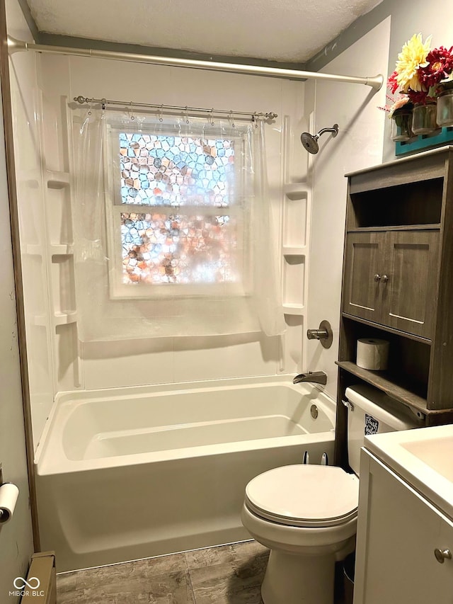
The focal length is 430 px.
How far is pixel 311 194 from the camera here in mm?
2654

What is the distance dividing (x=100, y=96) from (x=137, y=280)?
3.36 ft

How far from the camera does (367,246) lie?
1.70m

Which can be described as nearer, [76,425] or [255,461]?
[255,461]

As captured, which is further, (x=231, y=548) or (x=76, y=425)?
(x=76, y=425)

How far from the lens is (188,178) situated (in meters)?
2.46

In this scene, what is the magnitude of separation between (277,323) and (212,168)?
3.34 feet

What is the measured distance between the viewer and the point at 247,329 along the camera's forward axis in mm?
2713

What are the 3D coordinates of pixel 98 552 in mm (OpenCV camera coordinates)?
(-551, 1075, 1860)

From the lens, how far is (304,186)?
2664 mm

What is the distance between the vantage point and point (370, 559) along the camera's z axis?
1.26 m

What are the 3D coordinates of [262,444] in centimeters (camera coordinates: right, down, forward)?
(17, 65, 199)

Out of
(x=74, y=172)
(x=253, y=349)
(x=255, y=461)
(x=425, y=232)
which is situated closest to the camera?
(x=425, y=232)

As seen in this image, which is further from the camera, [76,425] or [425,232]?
[76,425]

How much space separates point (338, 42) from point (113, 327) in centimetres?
197

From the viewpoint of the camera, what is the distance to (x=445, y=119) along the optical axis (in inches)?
54.0

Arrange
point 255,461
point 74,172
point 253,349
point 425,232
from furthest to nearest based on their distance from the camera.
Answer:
point 253,349, point 74,172, point 255,461, point 425,232

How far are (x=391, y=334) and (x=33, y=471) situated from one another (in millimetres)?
1598

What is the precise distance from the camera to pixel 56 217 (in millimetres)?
2406

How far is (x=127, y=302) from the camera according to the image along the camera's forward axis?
252cm

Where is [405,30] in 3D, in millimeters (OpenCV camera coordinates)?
(725, -1095, 1752)

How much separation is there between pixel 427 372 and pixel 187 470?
3.54 ft

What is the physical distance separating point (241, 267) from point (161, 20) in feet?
4.36
